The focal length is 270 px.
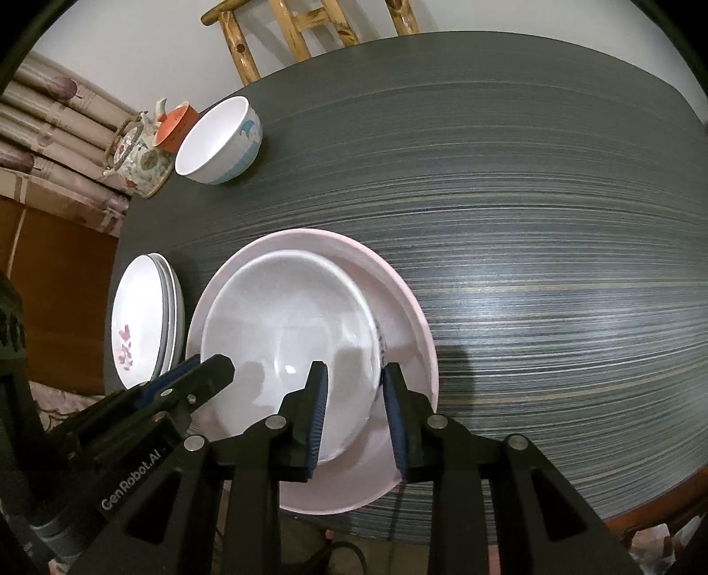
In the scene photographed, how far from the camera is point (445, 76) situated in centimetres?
21.0

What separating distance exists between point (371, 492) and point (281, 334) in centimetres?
10.8

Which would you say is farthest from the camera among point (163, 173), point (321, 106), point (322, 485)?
point (163, 173)

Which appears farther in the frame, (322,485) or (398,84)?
(398,84)

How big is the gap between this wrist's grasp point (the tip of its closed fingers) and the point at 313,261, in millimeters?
59

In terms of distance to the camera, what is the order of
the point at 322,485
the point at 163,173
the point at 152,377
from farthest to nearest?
the point at 163,173
the point at 152,377
the point at 322,485

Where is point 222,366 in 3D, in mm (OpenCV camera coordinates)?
(-71, 36, 133)

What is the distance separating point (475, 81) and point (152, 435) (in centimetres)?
36.8

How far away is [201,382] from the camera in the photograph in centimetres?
11.6

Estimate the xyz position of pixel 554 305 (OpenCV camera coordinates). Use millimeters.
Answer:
(139, 3, 151)

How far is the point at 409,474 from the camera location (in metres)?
0.064

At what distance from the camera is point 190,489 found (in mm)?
46

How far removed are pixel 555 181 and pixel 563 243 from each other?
5.6cm

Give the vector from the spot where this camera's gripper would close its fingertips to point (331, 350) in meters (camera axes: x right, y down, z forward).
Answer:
(-0.014, -0.007, 0.034)

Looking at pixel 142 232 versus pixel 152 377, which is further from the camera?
pixel 142 232

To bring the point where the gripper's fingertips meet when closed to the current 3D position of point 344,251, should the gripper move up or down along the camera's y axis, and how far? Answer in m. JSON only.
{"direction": "up", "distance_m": 0.060}

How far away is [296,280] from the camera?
0.145 meters

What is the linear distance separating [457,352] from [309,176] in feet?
0.659

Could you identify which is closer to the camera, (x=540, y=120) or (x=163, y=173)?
(x=540, y=120)

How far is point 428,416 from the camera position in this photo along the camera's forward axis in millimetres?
82

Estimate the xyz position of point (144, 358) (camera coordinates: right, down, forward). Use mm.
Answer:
(-265, 73, 267)

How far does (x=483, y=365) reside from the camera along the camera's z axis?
163 millimetres

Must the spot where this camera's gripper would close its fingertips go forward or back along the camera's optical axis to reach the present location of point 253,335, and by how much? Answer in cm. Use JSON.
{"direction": "forward", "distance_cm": 3.1}

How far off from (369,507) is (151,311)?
323 millimetres

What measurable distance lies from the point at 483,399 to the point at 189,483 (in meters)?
0.171

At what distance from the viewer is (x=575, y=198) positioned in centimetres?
15.2

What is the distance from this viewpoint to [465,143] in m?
0.191
